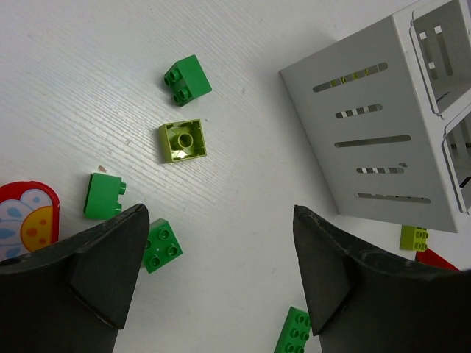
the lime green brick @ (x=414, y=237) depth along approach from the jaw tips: 0.115 m
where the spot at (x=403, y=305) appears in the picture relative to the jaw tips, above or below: below
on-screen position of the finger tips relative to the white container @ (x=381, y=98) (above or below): below
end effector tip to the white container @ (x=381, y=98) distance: 0.178 m
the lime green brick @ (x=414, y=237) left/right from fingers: right by 0.268 m
